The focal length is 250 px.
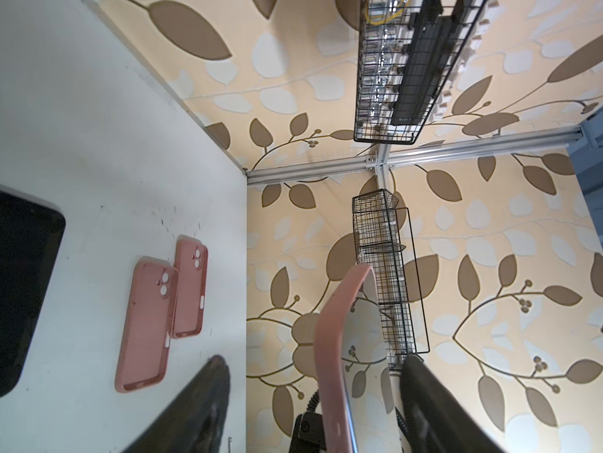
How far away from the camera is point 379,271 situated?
65.2cm

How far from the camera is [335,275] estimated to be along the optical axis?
721 millimetres

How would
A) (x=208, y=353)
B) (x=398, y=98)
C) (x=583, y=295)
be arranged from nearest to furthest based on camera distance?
(x=398, y=98)
(x=208, y=353)
(x=583, y=295)

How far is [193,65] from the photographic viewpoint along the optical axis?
1.460 ft

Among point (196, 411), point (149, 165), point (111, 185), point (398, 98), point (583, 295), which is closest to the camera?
point (196, 411)

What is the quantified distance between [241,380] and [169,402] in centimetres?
25.2

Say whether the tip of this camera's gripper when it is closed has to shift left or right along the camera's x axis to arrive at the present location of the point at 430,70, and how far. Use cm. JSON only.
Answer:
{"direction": "right", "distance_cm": 13.3}

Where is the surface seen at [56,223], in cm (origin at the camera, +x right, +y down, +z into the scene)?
(-23.5, -0.3, 25.6)

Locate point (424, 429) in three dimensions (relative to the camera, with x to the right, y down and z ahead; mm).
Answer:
(38, 59, 76)

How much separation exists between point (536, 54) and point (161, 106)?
675 mm

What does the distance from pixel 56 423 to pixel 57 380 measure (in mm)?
36

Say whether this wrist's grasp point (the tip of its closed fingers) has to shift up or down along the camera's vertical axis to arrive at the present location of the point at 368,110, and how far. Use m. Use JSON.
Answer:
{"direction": "up", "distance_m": 0.188}

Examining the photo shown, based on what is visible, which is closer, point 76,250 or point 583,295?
point 76,250

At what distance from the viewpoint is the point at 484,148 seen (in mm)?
699

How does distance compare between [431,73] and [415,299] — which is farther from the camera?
[415,299]

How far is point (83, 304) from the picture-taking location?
0.927 ft

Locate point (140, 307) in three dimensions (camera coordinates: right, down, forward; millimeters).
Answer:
(-214, 101, 350)

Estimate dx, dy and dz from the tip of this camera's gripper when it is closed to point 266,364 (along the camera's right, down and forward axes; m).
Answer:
(-0.099, 0.305, 0.606)

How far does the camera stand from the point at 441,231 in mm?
683

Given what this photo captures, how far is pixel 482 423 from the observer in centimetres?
56.6

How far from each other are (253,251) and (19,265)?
0.568 m

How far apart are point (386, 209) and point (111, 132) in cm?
58.4

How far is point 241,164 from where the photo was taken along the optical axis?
0.766 m

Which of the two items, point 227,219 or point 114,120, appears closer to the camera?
point 114,120

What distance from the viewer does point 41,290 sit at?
240mm

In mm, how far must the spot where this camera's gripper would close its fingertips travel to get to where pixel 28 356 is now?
286

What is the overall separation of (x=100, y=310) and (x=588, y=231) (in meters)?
1.035
